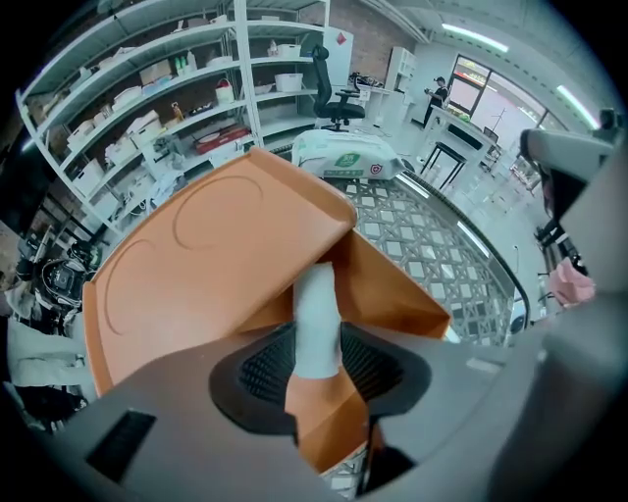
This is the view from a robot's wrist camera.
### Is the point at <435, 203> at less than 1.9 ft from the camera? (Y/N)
Y.

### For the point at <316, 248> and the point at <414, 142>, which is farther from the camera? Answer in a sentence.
Looking at the point at <316, 248> and the point at <414, 142>, the one further back is the point at <414, 142>.

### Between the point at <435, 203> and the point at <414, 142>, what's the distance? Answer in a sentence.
Between the point at <435, 203> and the point at <414, 142>, the distance is 10.0 ft.

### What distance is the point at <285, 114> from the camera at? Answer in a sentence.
The distance from the camera to the point at <285, 114> is 6.0 ft.

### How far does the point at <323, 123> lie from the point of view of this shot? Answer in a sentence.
The estimated depth of the point at <323, 123> from the camera is 5.8 ft.

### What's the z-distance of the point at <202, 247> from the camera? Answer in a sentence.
The estimated depth of the point at <202, 247> from the camera is 0.3 ft.

